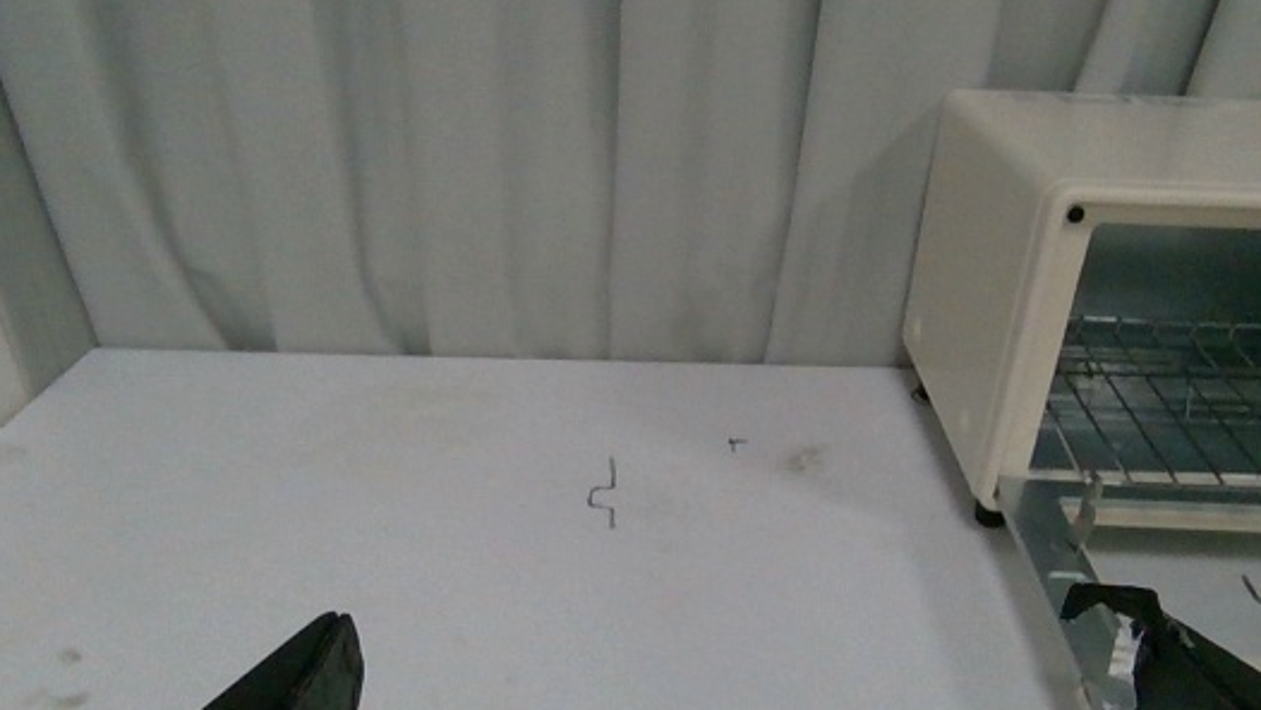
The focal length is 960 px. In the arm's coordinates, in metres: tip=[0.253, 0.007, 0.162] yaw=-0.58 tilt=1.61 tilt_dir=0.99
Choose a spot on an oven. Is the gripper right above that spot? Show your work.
Oven: pixel (1003, 289)
Spot straight below the gripper: below the image
Error right in the image ≈ 0.181 m
Error up in the image ≈ 0.378 m
Image right, in the arm's axes = (cos(yaw), sin(yaw)) = (cos(-0.58), sin(-0.58)) = (0.836, -0.548)
Image up, in the arm's axes = (-sin(yaw), cos(yaw)) = (0.548, 0.836)
Move = error right × image right + error up × image up = 0.181 × (0.836, -0.548) + 0.378 × (0.548, 0.836) = (0.358, 0.217) m
Goal = tip + move = (0.253, 0.007) + (0.358, 0.217) = (0.611, 0.224) m
Length of the move = √(0.358² + 0.217²) = 0.419 m
Lined up (within 0.02 m)? 0.419 ≥ 0.02, so no
